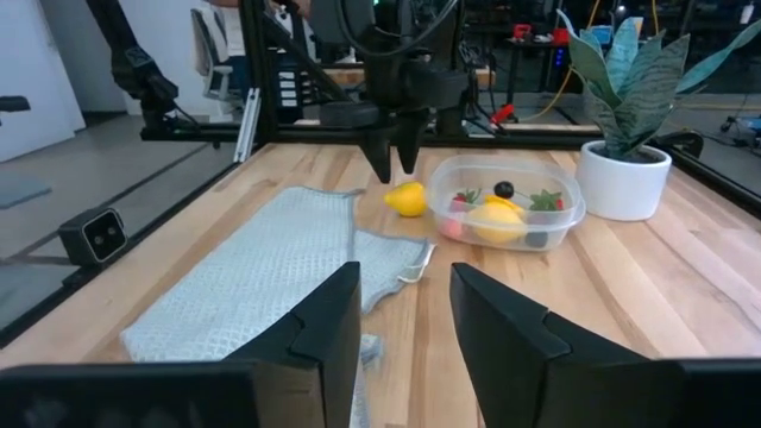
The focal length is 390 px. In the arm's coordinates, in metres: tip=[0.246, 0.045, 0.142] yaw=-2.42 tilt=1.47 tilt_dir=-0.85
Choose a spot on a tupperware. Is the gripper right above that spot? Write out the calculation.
Tupperware: at (505, 206)
Going straight down, the gripper lands: below the image
Gap right in the image: about 0.116 m
Gap up in the image: about 0.270 m
Image right, in the arm's axes = (cos(yaw), sin(yaw)) = (cos(-2.42), sin(-2.42)) = (-0.751, -0.661)
Image up, in the arm's axes = (-sin(yaw), cos(yaw)) = (0.661, -0.751)
Move = gap right * image right + gap up * image up = 0.116 * (-0.751, -0.661) + 0.270 * (0.661, -0.751) = (0.091, -0.279) m
Target = tip + move = (0.246, 0.045) + (0.091, -0.279) = (0.337, -0.234) m
Length of the move = sqrt(0.091^2 + (-0.279)^2) = 0.293 m
Lined up (within 0.02 m)? 0.293 >= 0.02, so no
